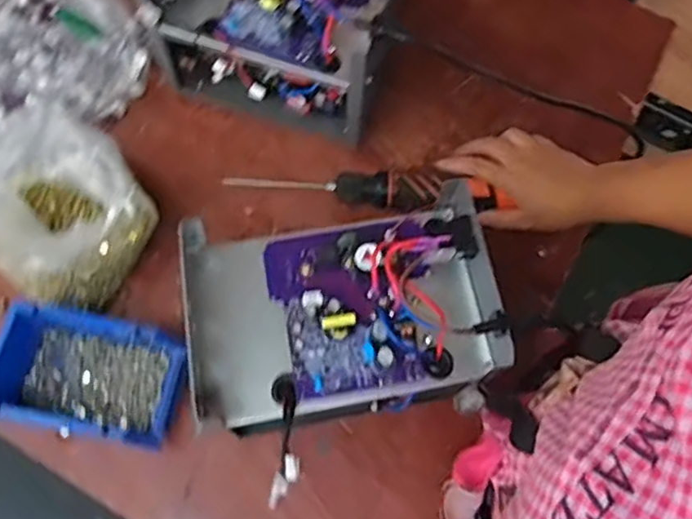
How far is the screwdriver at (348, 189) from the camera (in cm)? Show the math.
Edges: (223, 185), (448, 178)
Physical size parallel to the image plane ≈ 24.1 cm
Apparent size = √((448 − 223)² + (185 − 178)²) = 225 px
Focal length ≈ 640 px
Distance = focal length × physical size / apparent size = 640 × 24.1 / 225 = 68.6 cm
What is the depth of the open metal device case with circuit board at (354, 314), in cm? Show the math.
Edges: (184, 333), (499, 288)
Physical size parallel to the image plane ≈ 25.2 cm
Apparent size = √((499 − 184)² + (333 − 288)²) = 318 px
Distance = focal length × physical size / apparent size = 640 × 25.2 / 318 = 50.7 cm
